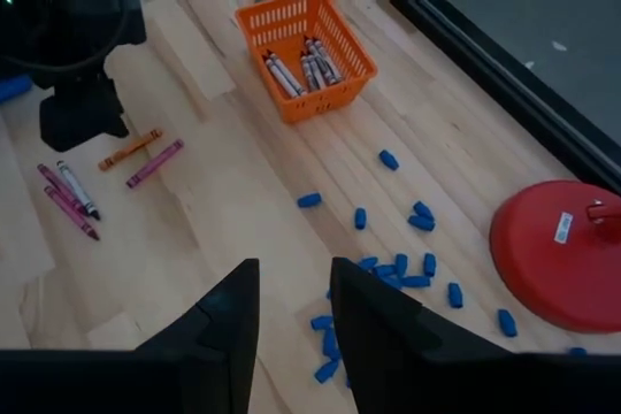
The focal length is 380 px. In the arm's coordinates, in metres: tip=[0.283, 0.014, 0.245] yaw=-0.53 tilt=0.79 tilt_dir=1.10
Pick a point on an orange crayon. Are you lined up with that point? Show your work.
Orange crayon: pixel (156, 132)
Where the gripper would land if lowered straight down: (286, 346)
Offset right in the picture ≈ -0.144 m
Offset up in the picture ≈ 0.234 m
Picture right, in the arm's axes = (cos(yaw), sin(yaw)) = (cos(-0.53), sin(-0.53)) = (0.863, -0.506)
Picture up, in the arm's axes = (-sin(yaw), cos(yaw)) = (0.506, 0.863)
Move = offset right × picture right + offset up × picture up = -0.144 × (0.863, -0.506) + 0.234 × (0.506, 0.863) = (-0.006, 0.275) m
Target = tip + move = (0.283, 0.014) + (-0.006, 0.275) = (0.277, 0.289) m
Length of the move = √((-0.006)² + 0.275²) = 0.275 m
Lined up (within 0.02 m)? 0.275 ≥ 0.02, so no
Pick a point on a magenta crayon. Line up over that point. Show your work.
Magenta crayon: pixel (148, 168)
Where the gripper would land if lowered straight down: (286, 346)
Offset right in the picture ≈ -0.149 m
Offset up in the picture ≈ 0.186 m
Picture right, in the arm's axes = (cos(yaw), sin(yaw)) = (cos(-0.53), sin(-0.53)) = (0.863, -0.506)
Picture up, in the arm's axes = (-sin(yaw), cos(yaw)) = (0.506, 0.863)
Move = offset right × picture right + offset up × picture up = -0.149 × (0.863, -0.506) + 0.186 × (0.506, 0.863) = (-0.034, 0.236) m
Target = tip + move = (0.283, 0.014) + (-0.034, 0.236) = (0.249, 0.250) m
Length of the move = √((-0.034)² + 0.236²) = 0.238 m
Already lined up (within 0.02 m)? 0.238 ≥ 0.02, so no
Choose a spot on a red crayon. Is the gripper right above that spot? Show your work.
Red crayon: pixel (54, 179)
Where the gripper would land if lowered straight down: (286, 346)
Offset right in the picture ≈ -0.255 m
Offset up in the picture ≈ 0.175 m
Picture right, in the arm's axes = (cos(yaw), sin(yaw)) = (cos(-0.53), sin(-0.53)) = (0.863, -0.506)
Picture up, in the arm's axes = (-sin(yaw), cos(yaw)) = (0.506, 0.863)
Move = offset right × picture right + offset up × picture up = -0.255 × (0.863, -0.506) + 0.175 × (0.506, 0.863) = (-0.132, 0.280) m
Target = tip + move = (0.283, 0.014) + (-0.132, 0.280) = (0.151, 0.294) m
Length of the move = √((-0.132)² + 0.280²) = 0.310 m
Lined up (within 0.02 m)? 0.310 ≥ 0.02, so no
